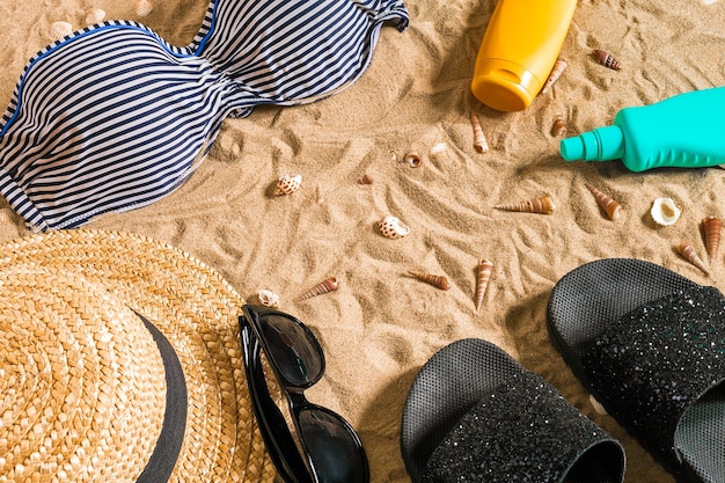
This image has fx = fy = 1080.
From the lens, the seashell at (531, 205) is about 80.3 cm away.
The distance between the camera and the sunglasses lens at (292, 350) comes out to 70.0 cm.
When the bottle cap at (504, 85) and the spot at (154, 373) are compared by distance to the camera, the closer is the spot at (154, 373).
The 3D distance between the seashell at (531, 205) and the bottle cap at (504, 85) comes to 9.7 cm.
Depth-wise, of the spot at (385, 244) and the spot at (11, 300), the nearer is the spot at (11, 300).
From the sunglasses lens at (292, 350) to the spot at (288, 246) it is 12.5 cm.
